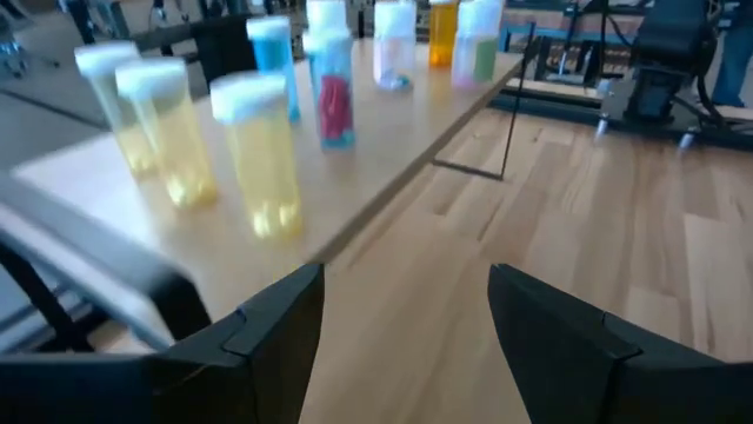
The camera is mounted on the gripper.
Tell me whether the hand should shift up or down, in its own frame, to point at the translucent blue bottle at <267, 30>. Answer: up
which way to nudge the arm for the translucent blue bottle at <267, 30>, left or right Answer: left
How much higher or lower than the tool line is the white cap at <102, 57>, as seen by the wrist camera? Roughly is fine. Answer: 6 cm up
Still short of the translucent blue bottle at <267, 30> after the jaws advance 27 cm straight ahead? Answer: nope
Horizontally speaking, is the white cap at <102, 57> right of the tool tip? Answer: nope
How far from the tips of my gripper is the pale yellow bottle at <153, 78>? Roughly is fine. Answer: 13 cm
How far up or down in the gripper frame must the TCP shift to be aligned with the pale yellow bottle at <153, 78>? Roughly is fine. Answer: 6 cm up
